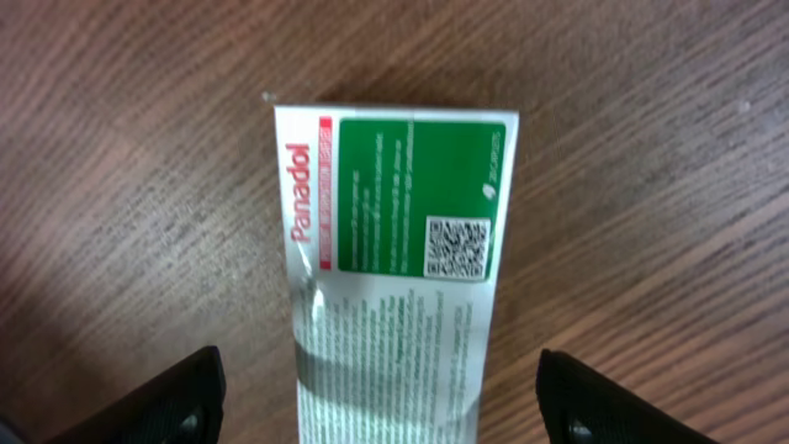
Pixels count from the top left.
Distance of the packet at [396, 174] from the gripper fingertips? roughly 0.046 m
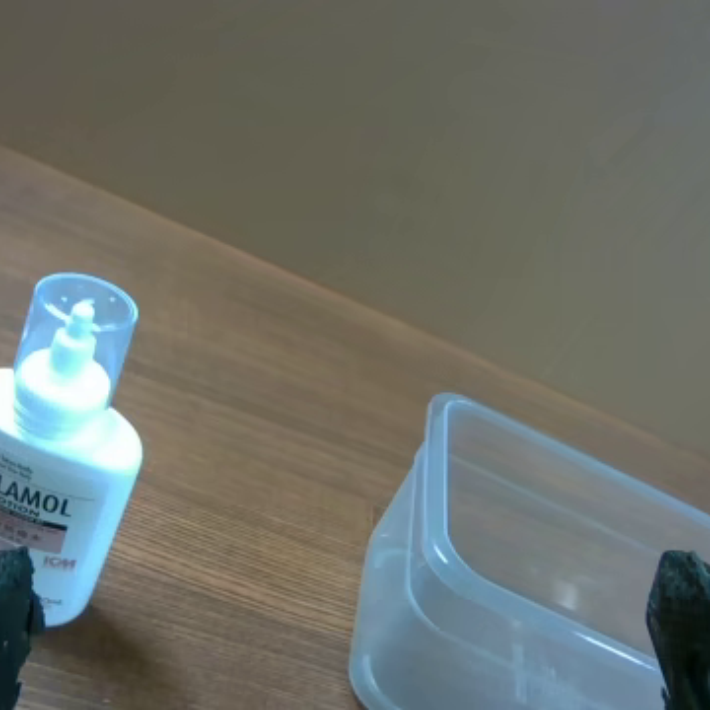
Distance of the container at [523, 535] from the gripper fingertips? roughly 0.297 m
